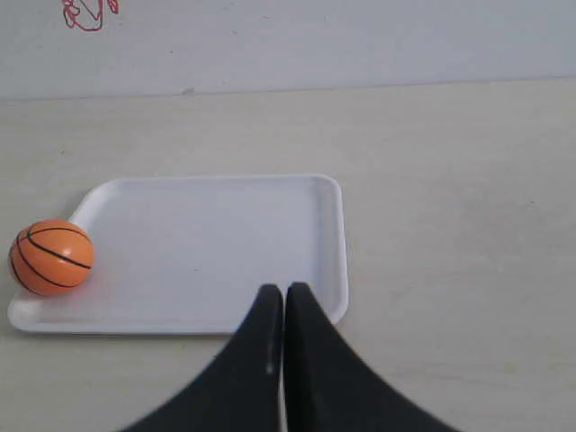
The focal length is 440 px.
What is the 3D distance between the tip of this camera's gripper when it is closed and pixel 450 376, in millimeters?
206

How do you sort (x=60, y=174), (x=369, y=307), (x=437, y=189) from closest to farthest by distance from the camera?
(x=369, y=307) < (x=437, y=189) < (x=60, y=174)

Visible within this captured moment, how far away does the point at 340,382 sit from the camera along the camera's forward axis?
7.2 centimetres

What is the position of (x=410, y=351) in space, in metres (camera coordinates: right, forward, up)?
(0.082, 0.296, -0.102)

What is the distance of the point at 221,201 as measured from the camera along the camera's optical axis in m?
0.447

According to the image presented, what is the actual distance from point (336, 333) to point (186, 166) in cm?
44.2

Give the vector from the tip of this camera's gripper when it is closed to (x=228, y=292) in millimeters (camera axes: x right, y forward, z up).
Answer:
(-46, 230, -43)

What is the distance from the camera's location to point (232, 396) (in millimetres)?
67

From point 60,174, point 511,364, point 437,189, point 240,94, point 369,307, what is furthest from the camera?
point 240,94

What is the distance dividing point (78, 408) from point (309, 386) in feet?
0.893

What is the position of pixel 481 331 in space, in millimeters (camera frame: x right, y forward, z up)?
(132, 304, -91)

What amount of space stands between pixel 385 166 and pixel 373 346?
0.227 meters

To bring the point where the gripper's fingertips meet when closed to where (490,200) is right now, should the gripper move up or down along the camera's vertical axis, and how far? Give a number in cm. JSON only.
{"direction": "up", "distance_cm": 3.0}

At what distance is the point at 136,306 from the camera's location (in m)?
0.347

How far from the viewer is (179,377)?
0.295 meters

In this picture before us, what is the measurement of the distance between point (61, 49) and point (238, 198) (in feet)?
1.327

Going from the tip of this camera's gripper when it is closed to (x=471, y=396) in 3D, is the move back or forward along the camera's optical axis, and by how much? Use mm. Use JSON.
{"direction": "forward", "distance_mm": 148}

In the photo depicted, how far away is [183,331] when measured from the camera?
1.054ft

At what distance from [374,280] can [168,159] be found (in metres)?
0.294

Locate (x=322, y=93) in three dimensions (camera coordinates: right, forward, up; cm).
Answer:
(5.2, 64.5, 15.2)

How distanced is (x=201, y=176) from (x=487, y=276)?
0.959 ft

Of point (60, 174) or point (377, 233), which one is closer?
point (377, 233)

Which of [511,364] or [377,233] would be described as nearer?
[511,364]

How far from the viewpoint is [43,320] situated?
13.48 inches

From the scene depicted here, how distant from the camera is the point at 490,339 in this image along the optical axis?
29.8 cm

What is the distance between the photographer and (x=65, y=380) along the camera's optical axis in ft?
0.990

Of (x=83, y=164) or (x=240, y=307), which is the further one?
(x=83, y=164)
